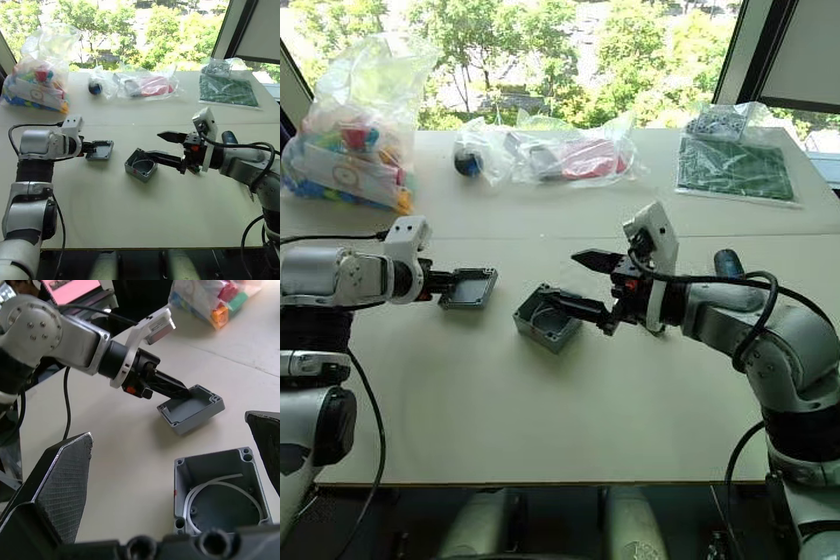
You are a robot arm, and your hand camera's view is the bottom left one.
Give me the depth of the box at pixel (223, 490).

Around 20.7 cm

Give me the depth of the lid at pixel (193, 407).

Around 31.0 cm

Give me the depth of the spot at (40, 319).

Around 23.5 cm

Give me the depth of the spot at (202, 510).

Around 20.3 cm

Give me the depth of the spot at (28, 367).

Around 25.9 cm

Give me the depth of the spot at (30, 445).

Around 45.6 cm

